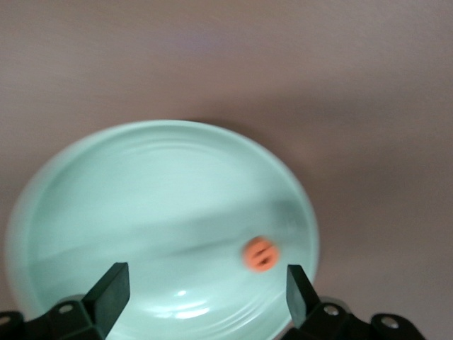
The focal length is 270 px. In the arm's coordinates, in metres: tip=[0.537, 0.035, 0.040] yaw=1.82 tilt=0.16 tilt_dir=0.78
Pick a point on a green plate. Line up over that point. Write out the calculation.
Green plate: at (142, 184)
Spot straight below the gripper: (208, 235)
Error right in the image ≈ -0.045 m
Error up in the image ≈ 0.043 m
Image right, in the arm's axes = (cos(yaw), sin(yaw)) = (cos(1.82), sin(1.82)) = (-0.247, 0.969)
Image up, in the arm's axes = (-sin(yaw), cos(yaw)) = (-0.969, -0.247)
Move = error right × image right + error up × image up = -0.045 × (-0.247, 0.969) + 0.043 × (-0.969, -0.247) = (-0.031, -0.054) m
Goal = tip + move = (0.537, 0.035) + (-0.031, -0.054) = (0.506, -0.019) m
Length of the move = √((-0.031)² + (-0.054)²) = 0.062 m
Lined up before the move (within 0.02 m)? 0.062 ≥ 0.02, so no
